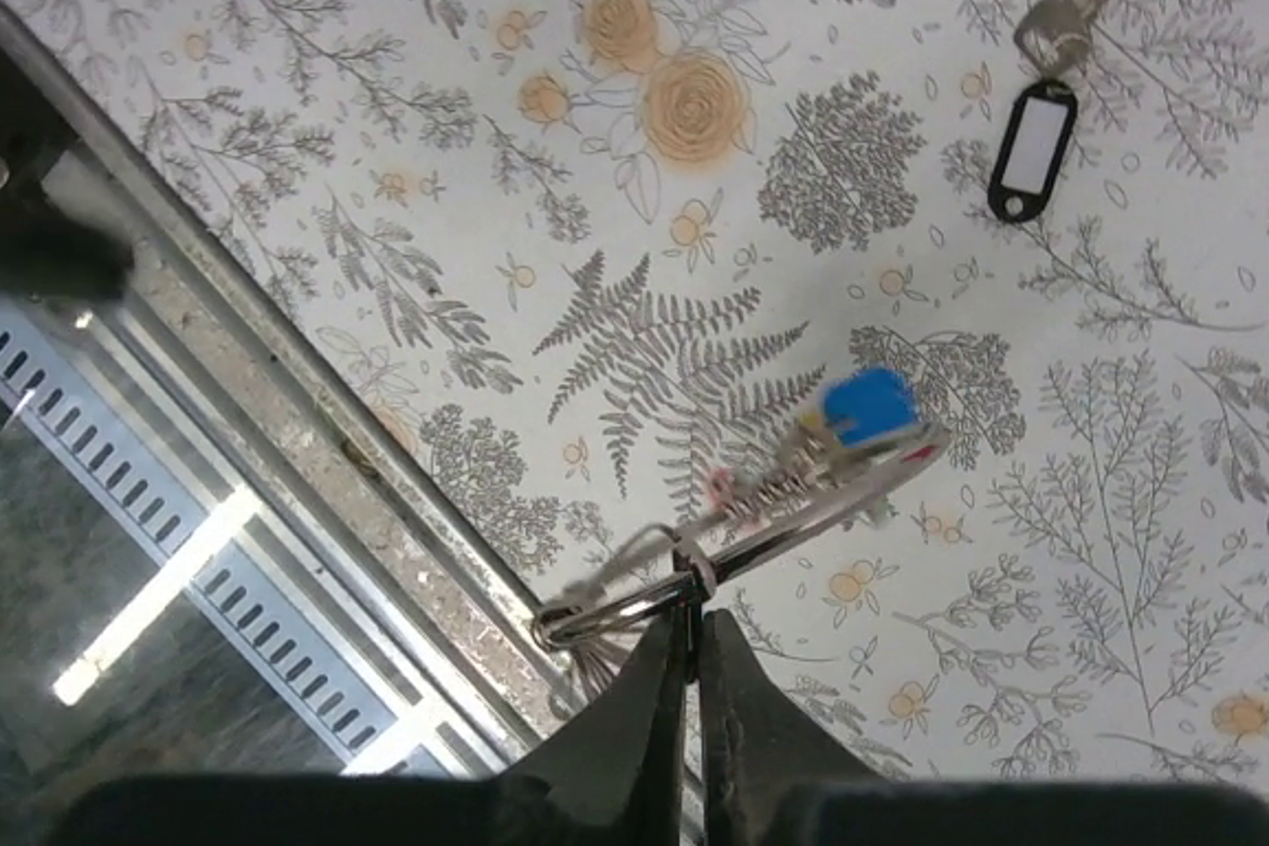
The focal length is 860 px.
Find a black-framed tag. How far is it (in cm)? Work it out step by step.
Pixel: (1047, 106)
Edges: (1004, 143), (1060, 160)
Apparent span = √((1060 − 1004)² + (160 − 143)²) = 59 px
True span ≈ 2.1 cm
Distance = focal length × true span / apparent span = 860 × 2.1 / 59 = 30.6 cm
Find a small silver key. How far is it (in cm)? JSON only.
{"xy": [1052, 34], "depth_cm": 29.5}
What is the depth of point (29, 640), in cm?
42.4
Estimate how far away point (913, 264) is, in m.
0.321
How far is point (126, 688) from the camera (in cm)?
42.3
